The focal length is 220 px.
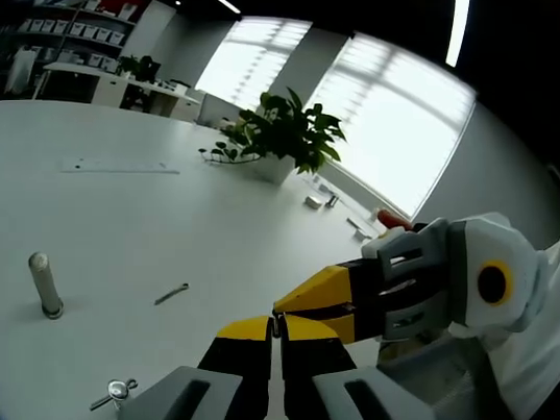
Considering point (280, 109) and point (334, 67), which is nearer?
point (280, 109)

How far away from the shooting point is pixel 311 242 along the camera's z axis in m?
0.562

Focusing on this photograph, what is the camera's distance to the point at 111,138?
443 millimetres

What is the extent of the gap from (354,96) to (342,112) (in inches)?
10.03

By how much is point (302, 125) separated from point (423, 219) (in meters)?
1.900

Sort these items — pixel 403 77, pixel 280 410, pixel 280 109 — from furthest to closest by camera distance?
pixel 403 77
pixel 280 109
pixel 280 410

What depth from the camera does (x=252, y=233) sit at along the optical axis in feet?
1.435

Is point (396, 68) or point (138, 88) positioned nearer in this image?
point (396, 68)

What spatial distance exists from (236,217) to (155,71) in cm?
367.3

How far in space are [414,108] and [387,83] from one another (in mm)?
439

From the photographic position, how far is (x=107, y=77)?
1619 millimetres

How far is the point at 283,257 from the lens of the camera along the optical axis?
42.2cm

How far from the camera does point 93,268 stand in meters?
0.171

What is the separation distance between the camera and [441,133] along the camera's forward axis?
1840 millimetres

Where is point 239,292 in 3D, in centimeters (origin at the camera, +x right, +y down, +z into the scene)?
(-5.5, 11.1, 28.1)

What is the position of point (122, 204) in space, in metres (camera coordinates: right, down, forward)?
(-0.248, -0.011, 0.285)

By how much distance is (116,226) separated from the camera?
0.796 ft

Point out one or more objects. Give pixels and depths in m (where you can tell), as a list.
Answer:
- potted plant (285, 132): 0.789 m
- windows (394, 121)
